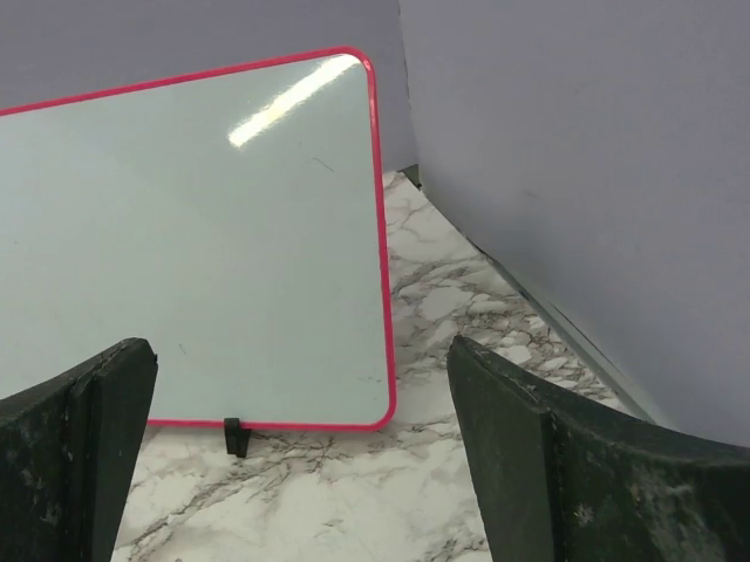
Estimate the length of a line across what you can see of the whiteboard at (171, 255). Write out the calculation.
True size ≈ 29.4 cm
Edges: (159, 81), (184, 424)
Size in pixels = √((184 - 159)² + (424 - 81)²) = 344 px
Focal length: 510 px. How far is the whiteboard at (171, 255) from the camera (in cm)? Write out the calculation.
Distance from the camera = focal length × true size / size in pixels = 510 × 29.4 / 344 = 43.6 cm
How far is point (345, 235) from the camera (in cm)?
39.5
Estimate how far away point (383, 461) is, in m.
0.414
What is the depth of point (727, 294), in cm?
32.3
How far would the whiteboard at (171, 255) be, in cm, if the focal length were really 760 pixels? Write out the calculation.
Distance from the camera = focal length × true size / size in pixels = 760 × 29.4 / 344 = 65.0 cm
